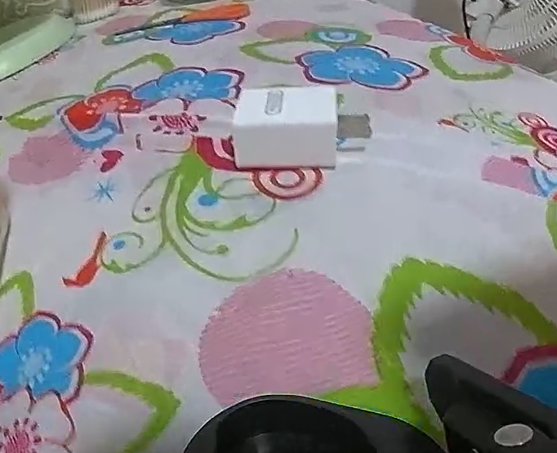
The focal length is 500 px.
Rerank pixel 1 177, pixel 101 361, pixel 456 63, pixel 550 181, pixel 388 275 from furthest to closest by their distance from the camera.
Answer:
1. pixel 456 63
2. pixel 1 177
3. pixel 550 181
4. pixel 388 275
5. pixel 101 361

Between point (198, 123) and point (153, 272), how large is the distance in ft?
0.372

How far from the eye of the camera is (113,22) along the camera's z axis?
0.483 metres

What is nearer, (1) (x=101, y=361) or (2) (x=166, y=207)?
(1) (x=101, y=361)

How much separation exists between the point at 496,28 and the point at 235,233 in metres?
0.685

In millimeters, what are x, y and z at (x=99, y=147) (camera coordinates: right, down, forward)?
(-98, -46, 263)

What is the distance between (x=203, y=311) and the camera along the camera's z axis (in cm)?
16.6

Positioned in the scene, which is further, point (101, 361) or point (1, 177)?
point (1, 177)

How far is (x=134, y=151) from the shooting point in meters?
0.254

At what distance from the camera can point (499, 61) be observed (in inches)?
13.24

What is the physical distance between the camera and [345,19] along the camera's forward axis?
41.5 cm

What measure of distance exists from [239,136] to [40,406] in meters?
0.135

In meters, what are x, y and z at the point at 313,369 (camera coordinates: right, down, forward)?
(0.010, 0.042, 0.144)

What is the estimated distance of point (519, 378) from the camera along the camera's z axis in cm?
13.3

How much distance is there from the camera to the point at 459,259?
0.575 ft

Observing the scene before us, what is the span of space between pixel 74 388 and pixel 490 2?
0.754 meters

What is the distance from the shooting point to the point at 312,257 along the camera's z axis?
7.14 inches

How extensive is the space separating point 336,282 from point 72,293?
3.87 inches

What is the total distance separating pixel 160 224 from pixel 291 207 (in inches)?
2.14

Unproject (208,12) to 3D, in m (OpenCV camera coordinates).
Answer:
(-0.069, -0.211, 0.458)

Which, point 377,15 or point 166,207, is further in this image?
point 377,15

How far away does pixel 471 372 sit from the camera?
0.104 m

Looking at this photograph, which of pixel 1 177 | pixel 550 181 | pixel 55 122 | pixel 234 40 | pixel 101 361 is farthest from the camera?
pixel 234 40
